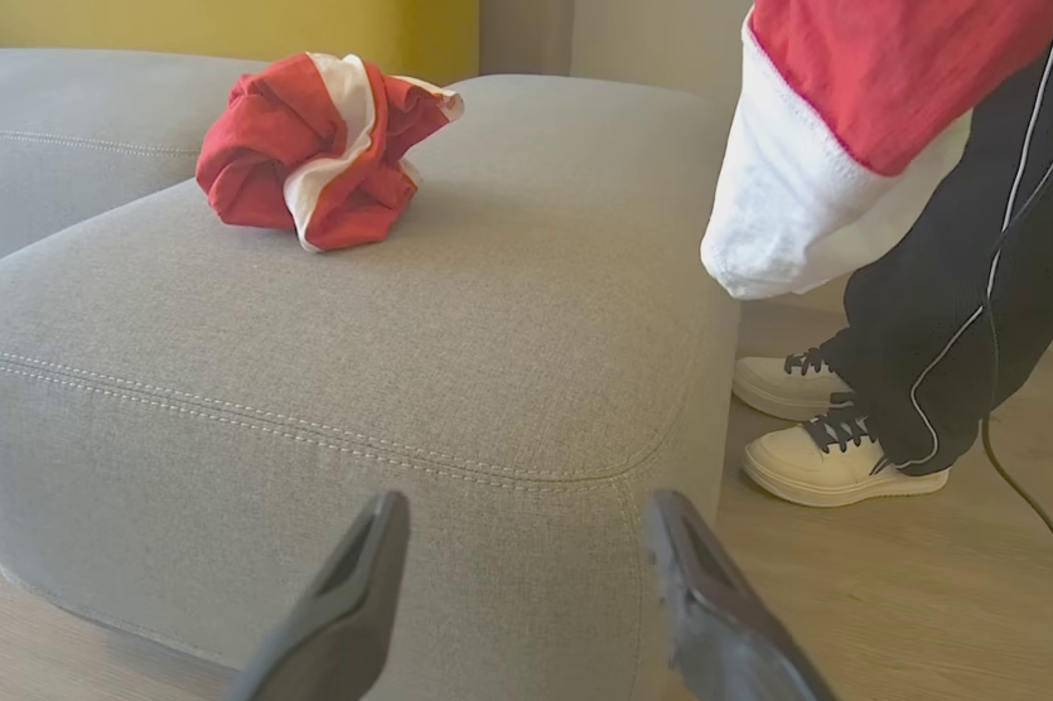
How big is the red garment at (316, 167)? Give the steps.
Actual size ≈ 12.4 cm
Endpoints: (294, 228), (357, 58)
Size in pixels = sqrt((357 - 294)^2 + (228 - 58)^2) = 181 px
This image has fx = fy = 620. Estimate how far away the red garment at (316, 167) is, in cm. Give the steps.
Depth = focal length * actual size / size in pixels = 620 * 12.4 / 181 = 42.5 cm
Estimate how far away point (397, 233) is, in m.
0.444
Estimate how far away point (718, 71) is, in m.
1.409
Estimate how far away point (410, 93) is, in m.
0.412
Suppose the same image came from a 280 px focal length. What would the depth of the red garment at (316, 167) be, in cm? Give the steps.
Depth = focal length * actual size / size in pixels = 280 * 12.4 / 181 = 19.2 cm
